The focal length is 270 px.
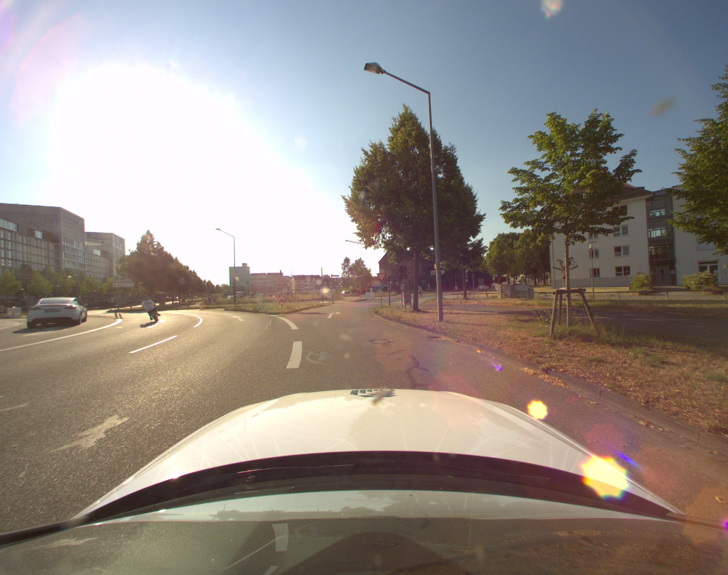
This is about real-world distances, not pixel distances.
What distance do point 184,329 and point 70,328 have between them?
7366mm

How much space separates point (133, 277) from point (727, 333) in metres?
70.3

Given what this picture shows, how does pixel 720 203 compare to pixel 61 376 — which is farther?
pixel 720 203

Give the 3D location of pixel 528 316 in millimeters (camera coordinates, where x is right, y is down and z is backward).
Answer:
(6410, 1224, -10961)

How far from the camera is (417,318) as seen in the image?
12537 millimetres

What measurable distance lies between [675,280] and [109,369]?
51957 millimetres

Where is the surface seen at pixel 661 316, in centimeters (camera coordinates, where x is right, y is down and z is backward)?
(1001, 104, -933)

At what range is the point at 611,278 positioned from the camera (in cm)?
3745

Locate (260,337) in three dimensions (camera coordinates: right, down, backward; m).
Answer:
(-3.80, 1.76, -9.50)

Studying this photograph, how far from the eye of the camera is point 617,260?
3702cm

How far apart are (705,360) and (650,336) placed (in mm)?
1785

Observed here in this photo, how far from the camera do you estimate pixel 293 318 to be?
16.4 m

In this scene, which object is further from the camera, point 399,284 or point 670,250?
point 399,284

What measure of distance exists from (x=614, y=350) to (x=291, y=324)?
1137 cm

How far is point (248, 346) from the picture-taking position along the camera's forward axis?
7.93 meters

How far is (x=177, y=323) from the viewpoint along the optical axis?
51.3ft

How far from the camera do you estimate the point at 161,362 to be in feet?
20.6

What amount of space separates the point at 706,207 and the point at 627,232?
138ft

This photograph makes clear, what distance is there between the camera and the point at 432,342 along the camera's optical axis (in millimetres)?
7583

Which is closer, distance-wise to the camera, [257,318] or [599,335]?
[599,335]

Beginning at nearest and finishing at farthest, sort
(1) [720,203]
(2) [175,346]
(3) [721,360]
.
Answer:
(3) [721,360]
(2) [175,346]
(1) [720,203]

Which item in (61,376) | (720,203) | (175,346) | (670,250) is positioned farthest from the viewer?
(670,250)

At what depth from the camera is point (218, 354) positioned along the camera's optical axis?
22.6ft
